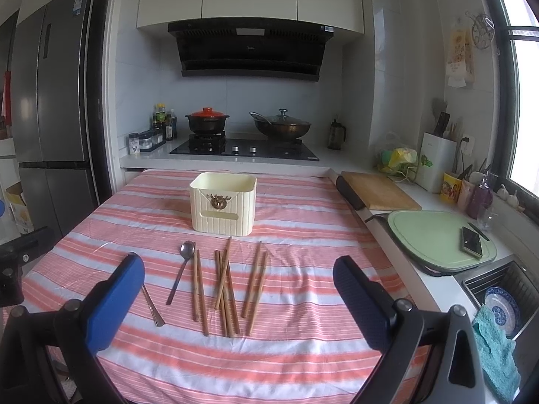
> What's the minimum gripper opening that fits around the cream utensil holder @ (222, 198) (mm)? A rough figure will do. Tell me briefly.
About 158 millimetres across.
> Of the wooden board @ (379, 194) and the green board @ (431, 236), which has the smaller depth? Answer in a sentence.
The green board is in front.
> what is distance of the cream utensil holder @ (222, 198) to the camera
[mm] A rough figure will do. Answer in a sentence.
It's about 540 millimetres away.
